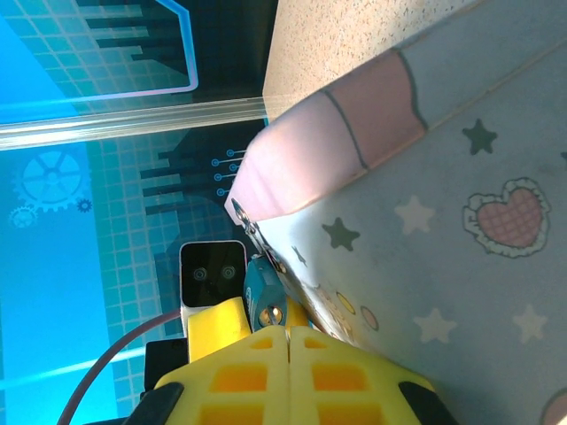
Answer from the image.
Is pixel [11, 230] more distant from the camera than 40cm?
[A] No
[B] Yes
B
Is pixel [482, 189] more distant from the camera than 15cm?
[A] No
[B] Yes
A
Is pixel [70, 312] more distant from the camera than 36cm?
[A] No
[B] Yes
B
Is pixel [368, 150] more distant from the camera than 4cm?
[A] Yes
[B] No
A
